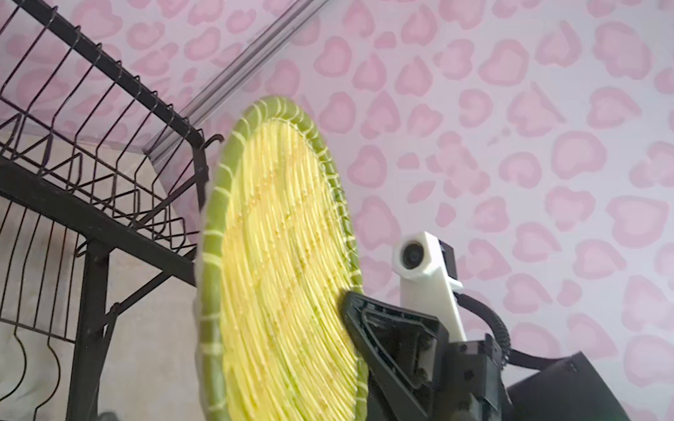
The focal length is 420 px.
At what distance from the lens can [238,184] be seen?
15.1cm

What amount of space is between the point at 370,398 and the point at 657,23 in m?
0.685

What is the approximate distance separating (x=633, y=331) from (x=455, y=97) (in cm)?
40.9

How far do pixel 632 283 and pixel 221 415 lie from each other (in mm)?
716

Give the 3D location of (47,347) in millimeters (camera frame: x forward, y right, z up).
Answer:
(419, -310, -137)

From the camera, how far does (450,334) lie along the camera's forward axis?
1.061ft

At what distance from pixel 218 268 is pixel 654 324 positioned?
0.732 m

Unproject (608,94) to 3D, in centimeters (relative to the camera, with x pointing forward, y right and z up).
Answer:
(68.0, 39.3, 16.2)

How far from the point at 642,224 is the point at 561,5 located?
0.324 meters

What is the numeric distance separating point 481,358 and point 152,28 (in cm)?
60.3

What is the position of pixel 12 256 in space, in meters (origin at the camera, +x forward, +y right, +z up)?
(0.435, -0.367, -0.048)

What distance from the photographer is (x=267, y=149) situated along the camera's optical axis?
18.2 centimetres

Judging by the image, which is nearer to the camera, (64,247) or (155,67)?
(64,247)

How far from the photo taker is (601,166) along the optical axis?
2.240 feet

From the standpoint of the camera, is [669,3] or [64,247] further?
[669,3]

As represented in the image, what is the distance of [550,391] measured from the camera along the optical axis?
320 mm

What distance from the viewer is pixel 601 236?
684 mm

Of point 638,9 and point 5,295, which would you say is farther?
point 638,9

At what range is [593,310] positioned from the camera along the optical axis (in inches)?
27.00

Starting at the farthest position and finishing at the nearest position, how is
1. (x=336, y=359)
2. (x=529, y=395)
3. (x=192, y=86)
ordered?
(x=192, y=86) > (x=529, y=395) > (x=336, y=359)

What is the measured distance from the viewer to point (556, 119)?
698mm

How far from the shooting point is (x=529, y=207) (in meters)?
0.708

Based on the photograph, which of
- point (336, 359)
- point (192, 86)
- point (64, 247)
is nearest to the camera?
point (336, 359)
